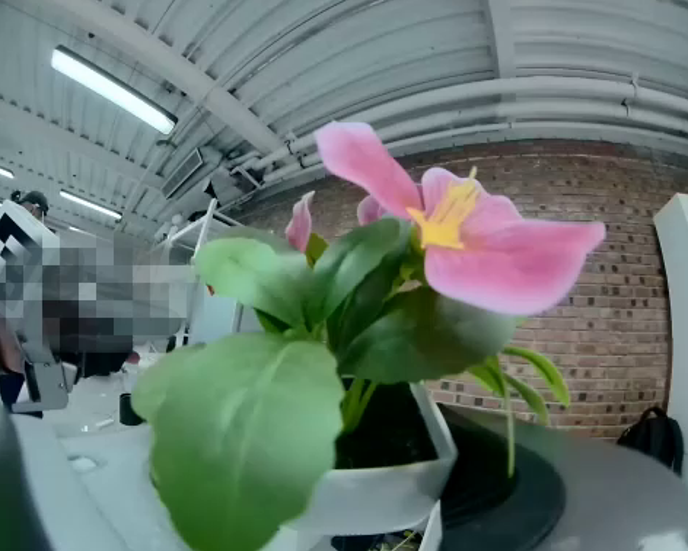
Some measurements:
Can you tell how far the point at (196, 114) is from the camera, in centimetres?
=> 161.0 cm
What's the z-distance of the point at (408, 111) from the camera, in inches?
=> 49.7 in
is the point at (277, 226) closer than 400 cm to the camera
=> yes
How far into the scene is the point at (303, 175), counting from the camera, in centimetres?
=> 210.7 cm
